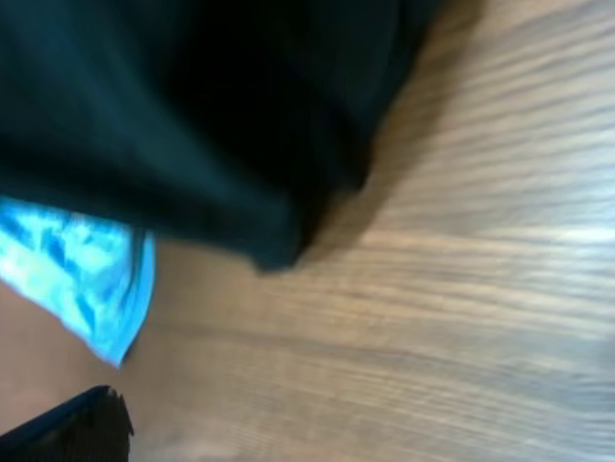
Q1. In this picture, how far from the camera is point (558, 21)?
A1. 262 mm.

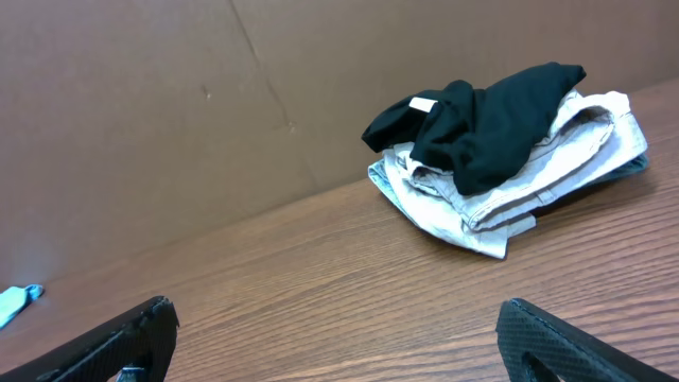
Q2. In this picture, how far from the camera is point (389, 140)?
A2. 468 mm.

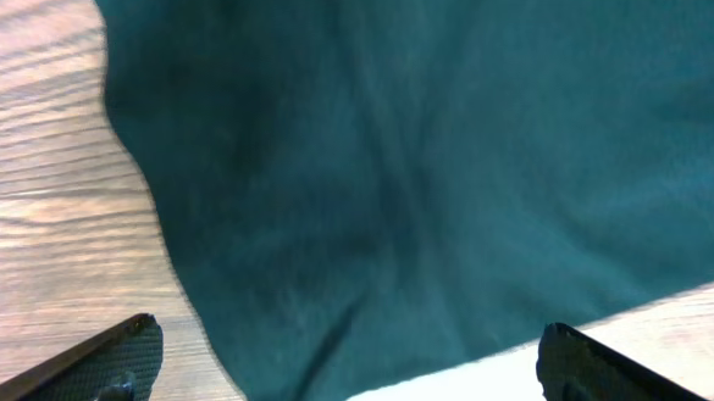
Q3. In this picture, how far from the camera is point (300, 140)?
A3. 163 mm.

